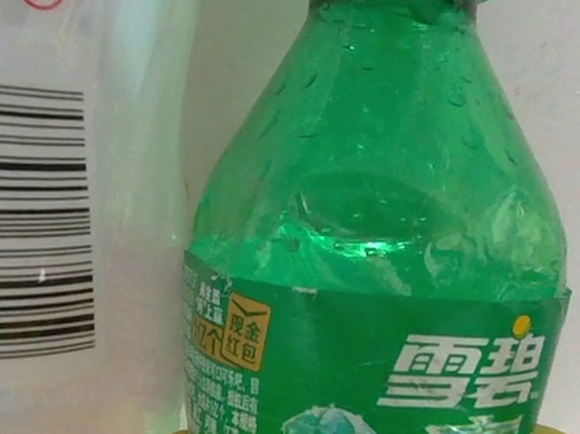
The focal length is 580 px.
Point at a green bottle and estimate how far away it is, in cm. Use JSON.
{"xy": [380, 338], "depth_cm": 7.0}
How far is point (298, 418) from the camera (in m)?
0.072
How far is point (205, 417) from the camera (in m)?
0.080
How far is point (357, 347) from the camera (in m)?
0.070
